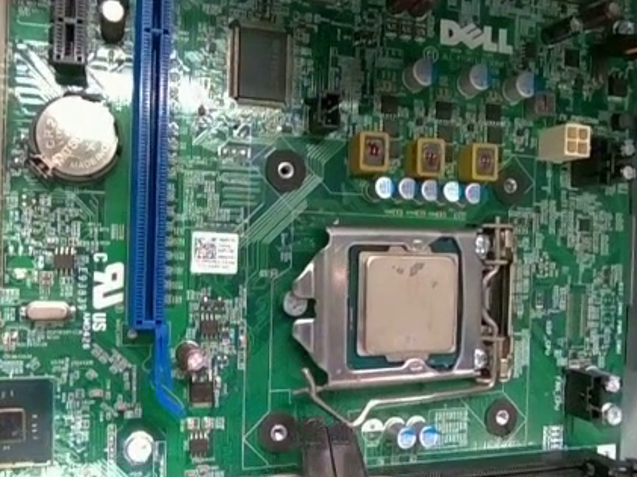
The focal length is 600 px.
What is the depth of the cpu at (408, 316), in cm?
18.1
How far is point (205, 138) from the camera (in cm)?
16.6
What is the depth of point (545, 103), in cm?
19.3
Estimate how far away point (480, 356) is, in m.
0.19
